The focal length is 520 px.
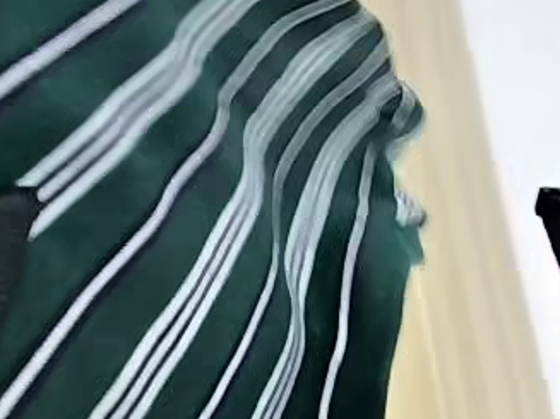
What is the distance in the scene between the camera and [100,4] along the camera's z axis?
0.392ft

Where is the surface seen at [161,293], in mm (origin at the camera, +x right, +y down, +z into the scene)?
(-30, 21, 133)

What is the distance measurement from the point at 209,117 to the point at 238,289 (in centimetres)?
5.0

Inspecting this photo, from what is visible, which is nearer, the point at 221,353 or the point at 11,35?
the point at 11,35

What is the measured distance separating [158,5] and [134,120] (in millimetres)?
33

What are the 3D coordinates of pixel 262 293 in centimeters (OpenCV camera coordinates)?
(-0.5, 2.4, 15.4)

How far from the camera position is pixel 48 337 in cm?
11.6

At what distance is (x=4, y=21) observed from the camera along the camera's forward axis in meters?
0.10

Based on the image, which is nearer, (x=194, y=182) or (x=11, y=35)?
(x=11, y=35)

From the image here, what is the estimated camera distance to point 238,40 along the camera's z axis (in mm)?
182

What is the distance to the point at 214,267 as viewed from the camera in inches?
5.56

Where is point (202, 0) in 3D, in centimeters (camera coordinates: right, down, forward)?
(-2.4, -6.6, 15.7)

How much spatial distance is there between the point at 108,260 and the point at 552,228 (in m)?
0.10

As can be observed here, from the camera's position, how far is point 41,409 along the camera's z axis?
0.12m

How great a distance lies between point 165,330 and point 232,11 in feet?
0.36

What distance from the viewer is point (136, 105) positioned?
13.3cm

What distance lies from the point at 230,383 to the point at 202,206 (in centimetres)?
5.0

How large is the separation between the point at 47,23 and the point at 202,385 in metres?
0.10

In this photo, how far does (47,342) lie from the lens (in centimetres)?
11.6

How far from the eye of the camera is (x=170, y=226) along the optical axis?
0.441 feet
